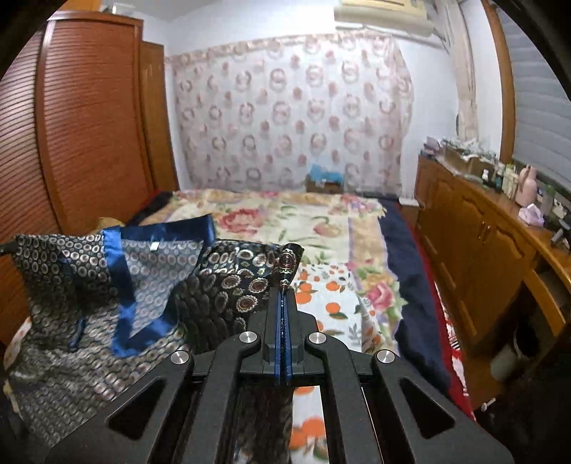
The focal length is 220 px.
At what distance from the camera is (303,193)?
1383mm

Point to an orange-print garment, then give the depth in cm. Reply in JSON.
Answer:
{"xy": [327, 300], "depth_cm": 30.6}

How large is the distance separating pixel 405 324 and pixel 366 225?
0.605 metres

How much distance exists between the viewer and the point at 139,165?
1.129m

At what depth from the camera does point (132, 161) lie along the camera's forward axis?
1070 millimetres

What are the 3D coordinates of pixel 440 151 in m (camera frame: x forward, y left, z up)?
(1.293, -1.262, 0.674)

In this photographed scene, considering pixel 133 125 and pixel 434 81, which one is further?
pixel 434 81

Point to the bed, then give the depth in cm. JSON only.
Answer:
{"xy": [292, 218], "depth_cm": 114.9}

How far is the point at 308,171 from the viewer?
197.3 centimetres

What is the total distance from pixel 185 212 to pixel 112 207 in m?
0.448

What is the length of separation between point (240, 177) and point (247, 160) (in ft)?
0.628

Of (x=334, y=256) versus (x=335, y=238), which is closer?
(x=334, y=256)

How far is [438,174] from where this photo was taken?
4.340 ft

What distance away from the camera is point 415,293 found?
61.7cm

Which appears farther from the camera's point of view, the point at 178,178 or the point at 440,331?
the point at 178,178

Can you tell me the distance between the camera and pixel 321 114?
1693 mm

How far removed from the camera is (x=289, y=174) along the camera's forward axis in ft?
6.628

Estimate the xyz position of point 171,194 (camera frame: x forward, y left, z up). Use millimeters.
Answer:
(1383, 748, 296)

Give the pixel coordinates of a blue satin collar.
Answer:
[121,285]
